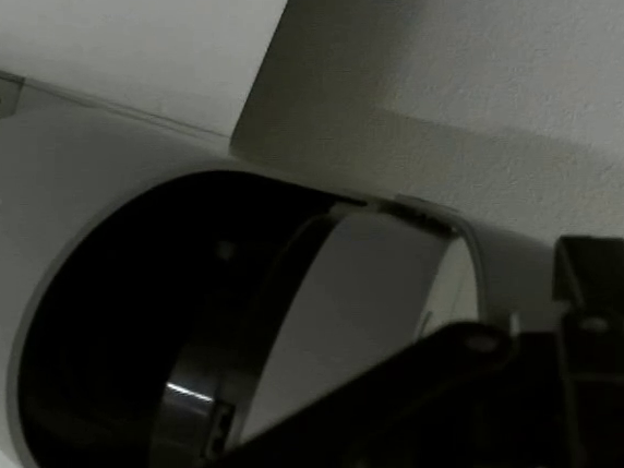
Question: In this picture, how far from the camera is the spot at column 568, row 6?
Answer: Looking through the camera, the spot at column 568, row 6 is about 69.9 centimeters away.

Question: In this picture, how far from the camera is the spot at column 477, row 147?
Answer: Looking through the camera, the spot at column 477, row 147 is about 73.5 centimeters away.

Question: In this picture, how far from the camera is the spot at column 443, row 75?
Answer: Looking through the camera, the spot at column 443, row 75 is about 78.0 centimeters away.

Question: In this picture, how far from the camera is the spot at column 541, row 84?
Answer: Looking through the camera, the spot at column 541, row 84 is about 70.1 centimeters away.

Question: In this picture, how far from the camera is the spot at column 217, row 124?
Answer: Looking through the camera, the spot at column 217, row 124 is about 57.4 centimeters away.

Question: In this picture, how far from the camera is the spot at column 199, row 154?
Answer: Looking through the camera, the spot at column 199, row 154 is about 24.0 centimeters away.

